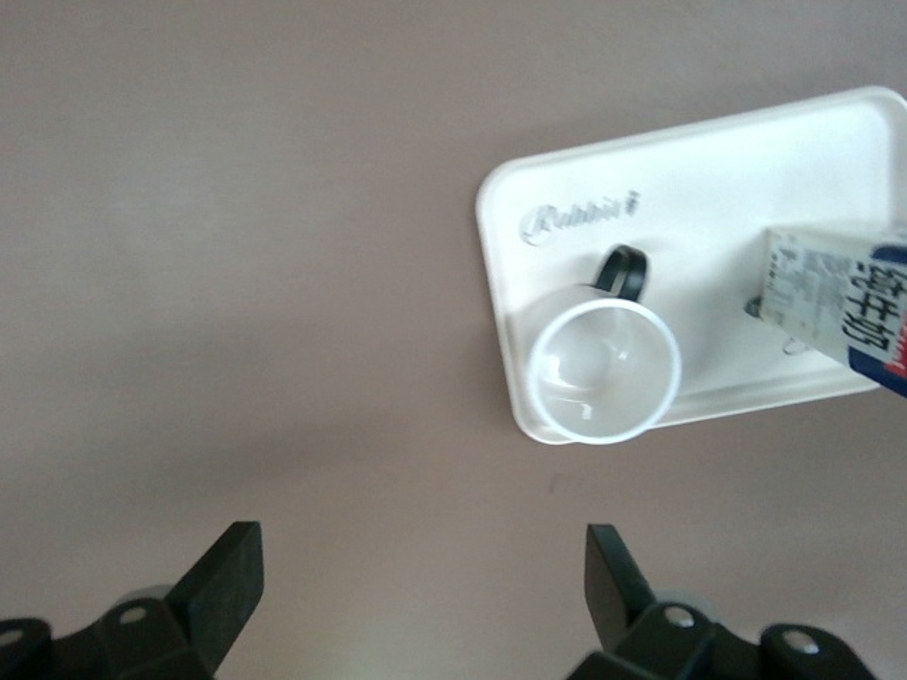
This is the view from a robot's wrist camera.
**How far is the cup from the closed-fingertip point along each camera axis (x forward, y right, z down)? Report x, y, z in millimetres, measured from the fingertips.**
[266, 124, -51]

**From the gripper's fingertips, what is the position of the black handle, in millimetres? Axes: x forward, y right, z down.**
[205, 120, -109]

